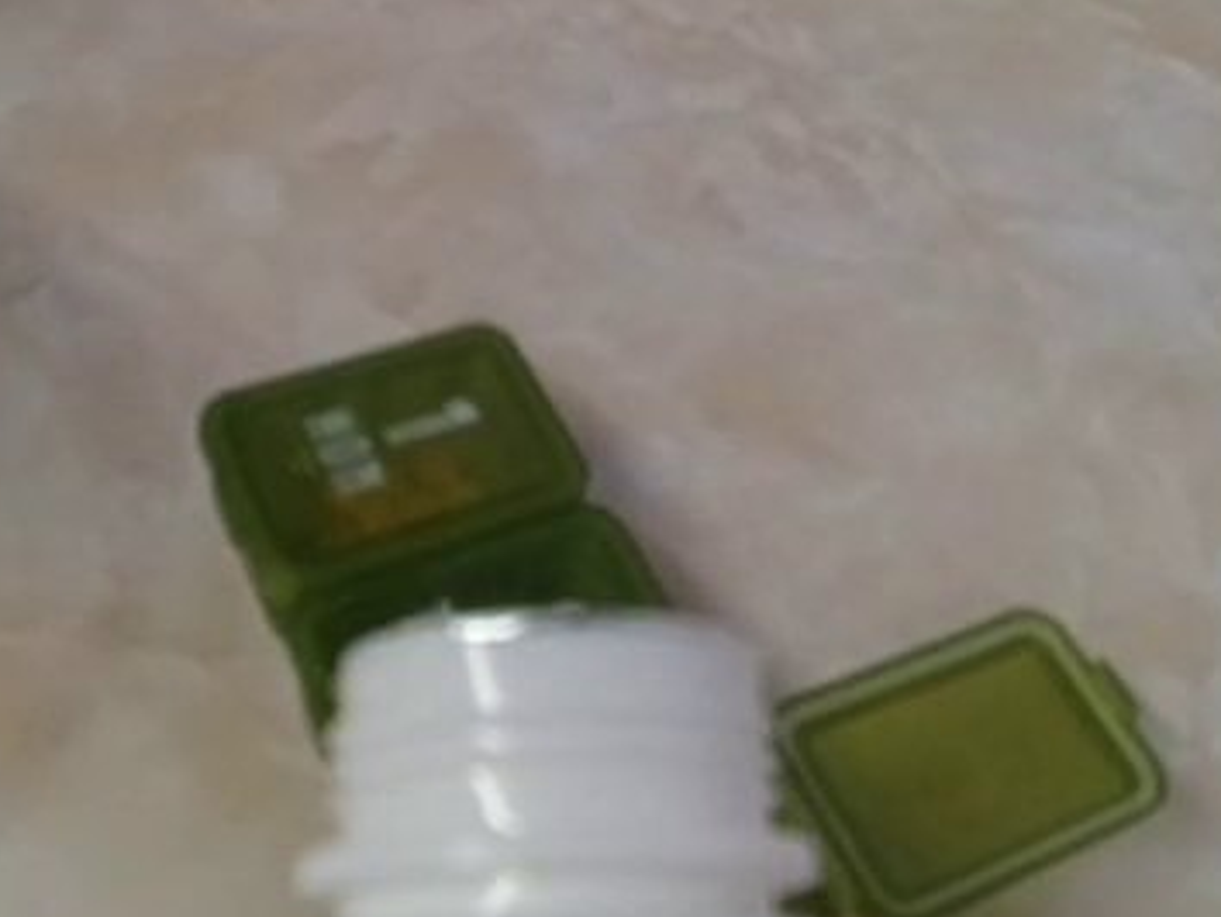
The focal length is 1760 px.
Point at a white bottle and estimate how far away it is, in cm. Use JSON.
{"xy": [557, 870], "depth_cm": 8.3}
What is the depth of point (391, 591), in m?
0.187
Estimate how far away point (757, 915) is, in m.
0.086
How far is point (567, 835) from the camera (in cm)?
8.4
